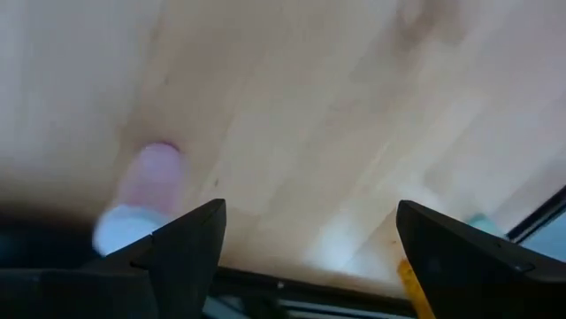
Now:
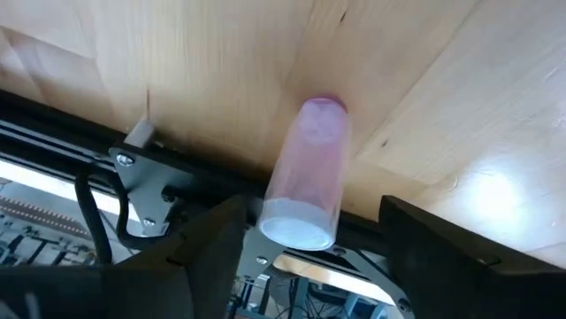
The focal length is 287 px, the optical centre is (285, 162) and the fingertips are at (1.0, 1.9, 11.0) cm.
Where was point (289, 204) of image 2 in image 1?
[125, 208]
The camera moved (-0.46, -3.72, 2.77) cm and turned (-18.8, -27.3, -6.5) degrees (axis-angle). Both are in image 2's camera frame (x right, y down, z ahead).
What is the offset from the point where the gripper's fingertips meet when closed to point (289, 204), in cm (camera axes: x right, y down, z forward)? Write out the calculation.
Match in image 1: (125, 208)
Lens distortion: small
With the camera's turn undone = (125, 208) rotated by (18.8, 27.3, 6.5) degrees = (277, 103)
Shift in y = 103 - 204 = -101 px
Pixels from centre = 103 - 162 = -59 px
Depth = (focal length * move down - pixels from centre * move ahead) / shift = (287 * (-3.72) - (-59) * 2.77) / (-101) = (-1067.64 - (-163.43)) / (-101) = -904.21 / (-101) = 9.0 cm
Right of the camera = (x - centre x) * depth / focal length = (289 - 285) * 9.0 / 287 = 0.1 cm
Down from the camera = (y - centre y) * depth / focal length = (204 - 162) * 9.0 / 287 = 1.3 cm
From the fingertips = (right, down, depth) - fingertips = (0.1, 1.3, 9.0) - (1.0, 1.9, 11.0) = (-0.9, -0.6, -2.0) cm
Between the fingers? maybe
